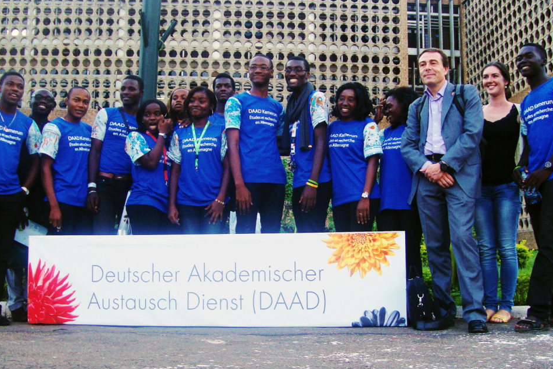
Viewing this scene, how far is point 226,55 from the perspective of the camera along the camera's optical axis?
13.9m

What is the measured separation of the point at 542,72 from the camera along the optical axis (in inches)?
160

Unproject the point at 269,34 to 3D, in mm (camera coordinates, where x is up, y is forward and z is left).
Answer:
(3842, 13984, 173)

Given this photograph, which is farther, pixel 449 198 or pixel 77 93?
pixel 77 93

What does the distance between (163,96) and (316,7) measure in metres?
4.53

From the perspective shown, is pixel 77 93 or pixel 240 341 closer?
pixel 240 341

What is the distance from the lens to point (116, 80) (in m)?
13.8

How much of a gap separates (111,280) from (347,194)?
188 cm

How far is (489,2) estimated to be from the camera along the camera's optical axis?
14634 millimetres

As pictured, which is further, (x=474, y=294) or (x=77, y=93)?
(x=77, y=93)

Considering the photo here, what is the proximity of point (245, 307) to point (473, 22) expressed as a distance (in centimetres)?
1431

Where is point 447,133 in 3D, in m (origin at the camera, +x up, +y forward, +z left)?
(0.36, 3.85, -1.21)

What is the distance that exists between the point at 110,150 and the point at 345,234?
217 centimetres

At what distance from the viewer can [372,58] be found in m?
14.1

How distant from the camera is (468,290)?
3624 millimetres

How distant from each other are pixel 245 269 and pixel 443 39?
14.9 meters

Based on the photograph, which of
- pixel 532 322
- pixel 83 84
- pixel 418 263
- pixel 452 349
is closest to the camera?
pixel 452 349

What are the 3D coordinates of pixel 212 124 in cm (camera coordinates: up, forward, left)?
(51, 466, 55)

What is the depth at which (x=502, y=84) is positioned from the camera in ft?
13.9

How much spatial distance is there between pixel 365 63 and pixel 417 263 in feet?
34.5

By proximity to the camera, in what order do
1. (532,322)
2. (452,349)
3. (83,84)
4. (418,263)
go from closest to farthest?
(452,349)
(532,322)
(418,263)
(83,84)

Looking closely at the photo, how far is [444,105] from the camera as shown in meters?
3.88

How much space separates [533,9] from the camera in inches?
483
